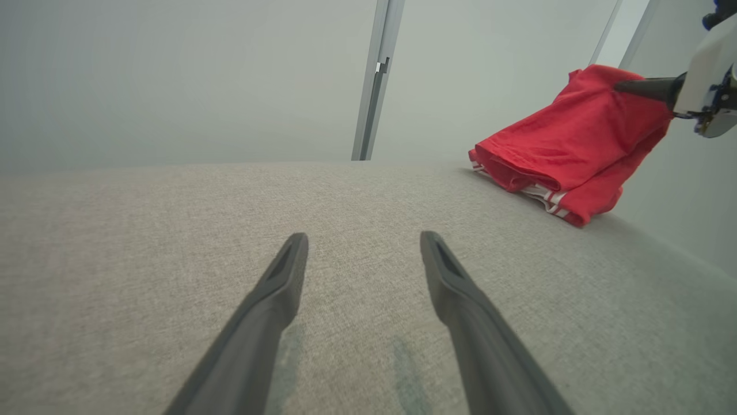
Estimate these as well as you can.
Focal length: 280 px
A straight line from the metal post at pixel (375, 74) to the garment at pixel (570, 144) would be 476 millimetres long.
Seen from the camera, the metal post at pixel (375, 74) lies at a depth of 667 millimetres.
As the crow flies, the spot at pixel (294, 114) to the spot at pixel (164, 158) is 264 millimetres.
